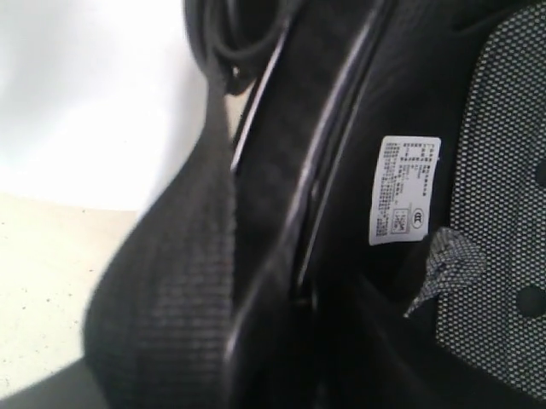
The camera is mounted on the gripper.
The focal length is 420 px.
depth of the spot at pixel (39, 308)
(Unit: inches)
8.3in

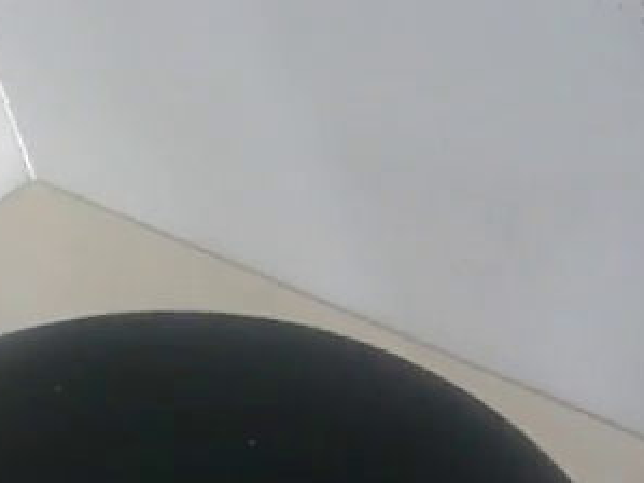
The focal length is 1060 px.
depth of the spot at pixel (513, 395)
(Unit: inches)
27.9in

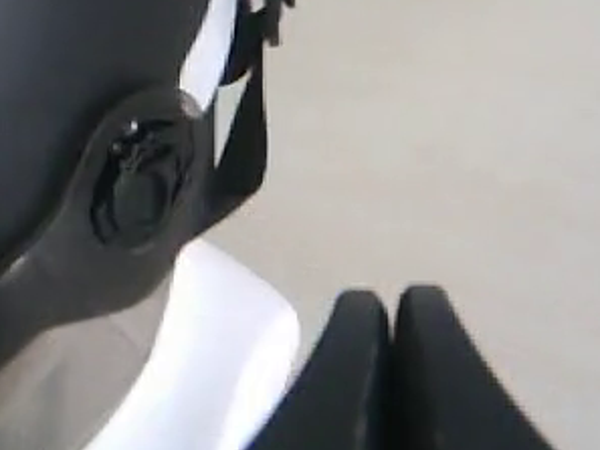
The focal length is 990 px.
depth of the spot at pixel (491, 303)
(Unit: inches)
20.9in

